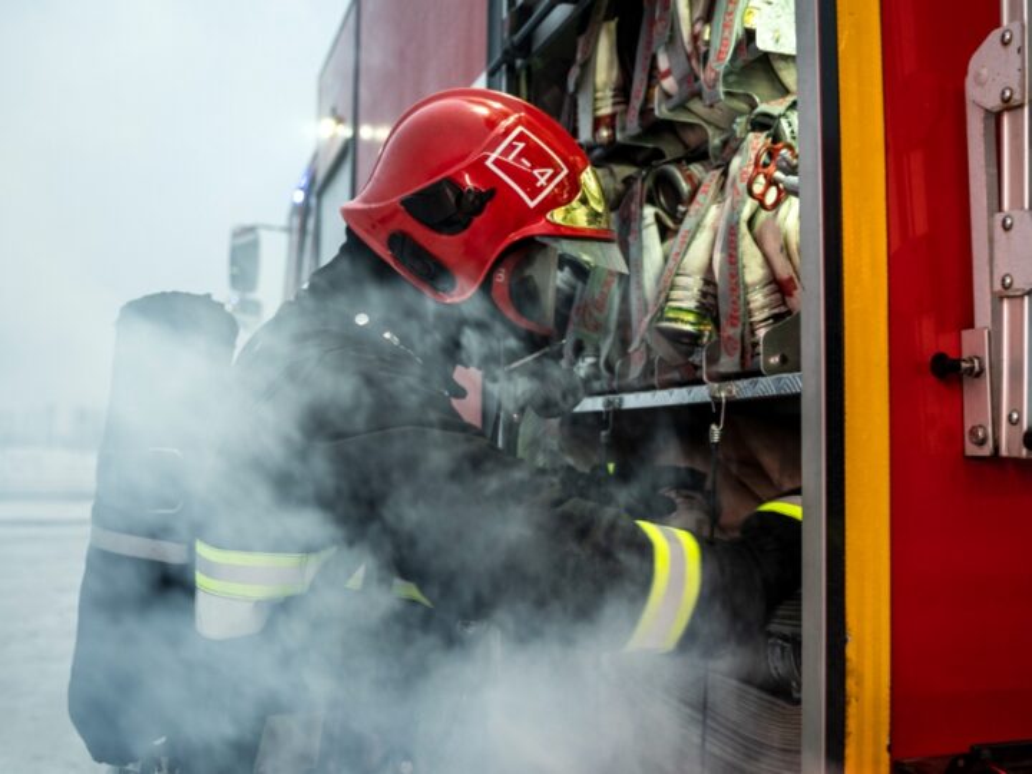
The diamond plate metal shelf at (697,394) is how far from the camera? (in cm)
158.9 cm.
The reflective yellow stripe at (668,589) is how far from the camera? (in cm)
124.5 cm.
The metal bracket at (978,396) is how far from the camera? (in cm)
109.3 cm.
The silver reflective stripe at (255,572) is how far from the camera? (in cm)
131.9 cm.
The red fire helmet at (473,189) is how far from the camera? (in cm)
153.4 cm.
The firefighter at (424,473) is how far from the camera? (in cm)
124.8 cm.
